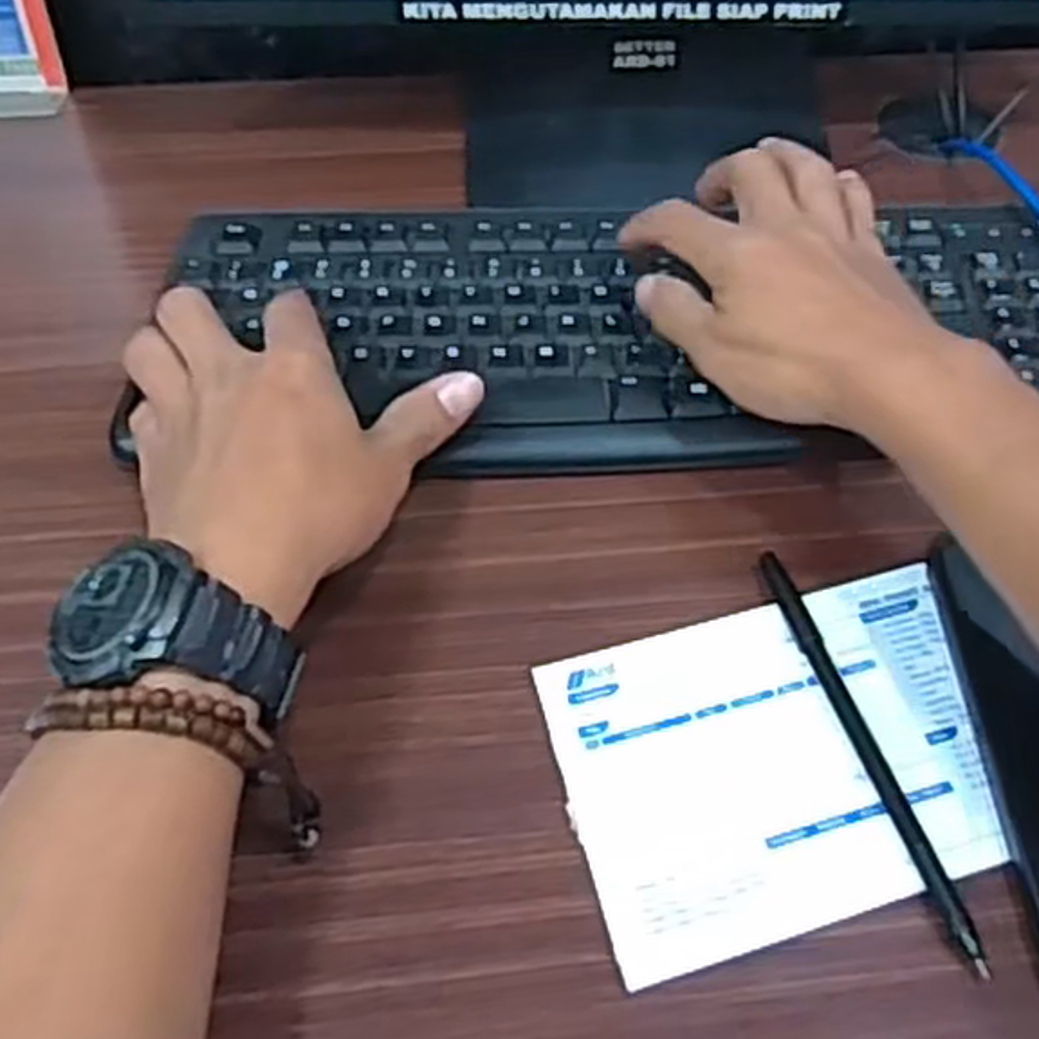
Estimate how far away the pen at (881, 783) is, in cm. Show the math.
Edges: (765, 553), (984, 978)
Physical size parallel to the image plane ~ 15.5 cm
Size in the image = sqrt((984 - 765)**2 + (978 - 553)**2) = 478 px
Focal length ~ 1190 px
Depth = focal length * physical size / size in the image = 1190 * 15.5 / 478 = 38.6 cm
